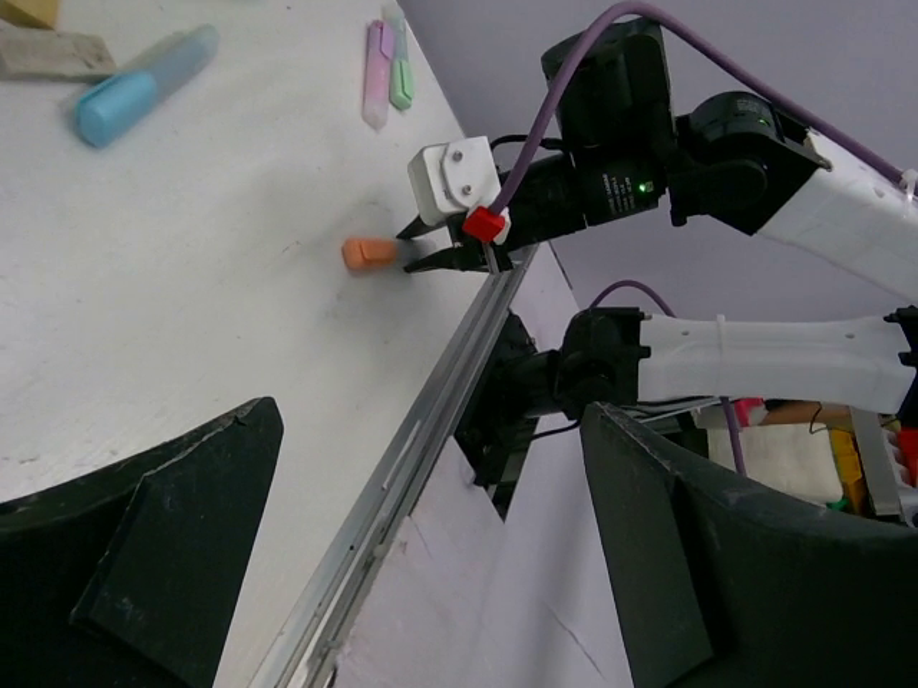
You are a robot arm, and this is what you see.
In the pointing direction, the distance still to close between the jaws and the eraser at 33,53 is 18.6cm.
Seen from the wrist camera, the eraser at 33,53 is offset from the fingertips by 18.8cm to the left.
